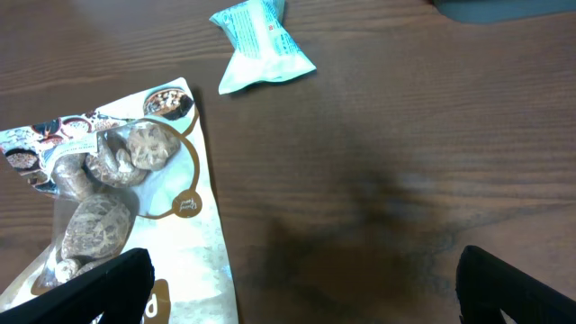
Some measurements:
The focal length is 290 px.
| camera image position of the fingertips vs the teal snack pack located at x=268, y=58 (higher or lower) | lower |
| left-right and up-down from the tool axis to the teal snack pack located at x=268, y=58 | 19 mm left; 41 mm up |
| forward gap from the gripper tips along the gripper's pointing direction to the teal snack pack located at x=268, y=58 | 199 mm |
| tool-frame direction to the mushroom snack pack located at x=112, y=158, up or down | down |
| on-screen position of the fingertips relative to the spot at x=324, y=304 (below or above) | above |
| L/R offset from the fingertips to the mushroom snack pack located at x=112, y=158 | 138 mm left |
